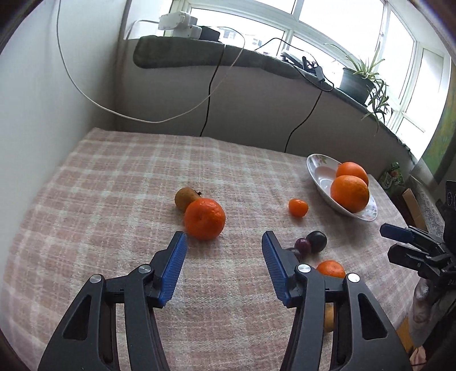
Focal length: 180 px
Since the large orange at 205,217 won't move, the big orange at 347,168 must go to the left in the image to meet it.
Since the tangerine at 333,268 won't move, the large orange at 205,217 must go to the right in the image to meet it.
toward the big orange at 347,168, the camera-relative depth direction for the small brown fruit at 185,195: farther
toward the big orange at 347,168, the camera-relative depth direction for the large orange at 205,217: farther
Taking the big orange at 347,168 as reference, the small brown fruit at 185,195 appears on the left side in the photo.
